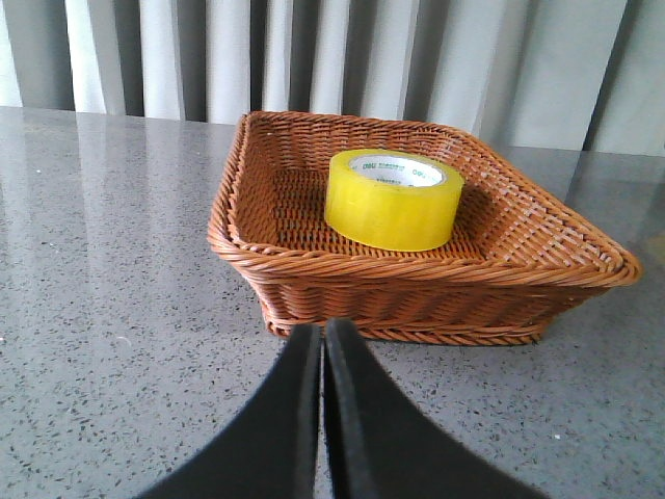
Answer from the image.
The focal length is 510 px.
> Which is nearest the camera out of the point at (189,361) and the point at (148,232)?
The point at (189,361).
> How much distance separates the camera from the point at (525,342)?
Approx. 0.330m.
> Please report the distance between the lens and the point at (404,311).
Approx. 0.303m.
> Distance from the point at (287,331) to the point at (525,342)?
Approx. 0.152m.
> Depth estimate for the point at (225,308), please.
Approx. 0.338m.
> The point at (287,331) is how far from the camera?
Approx. 0.312m.
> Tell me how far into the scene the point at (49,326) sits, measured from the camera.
Approx. 0.305m.
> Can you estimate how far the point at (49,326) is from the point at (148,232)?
Approx. 0.134m.
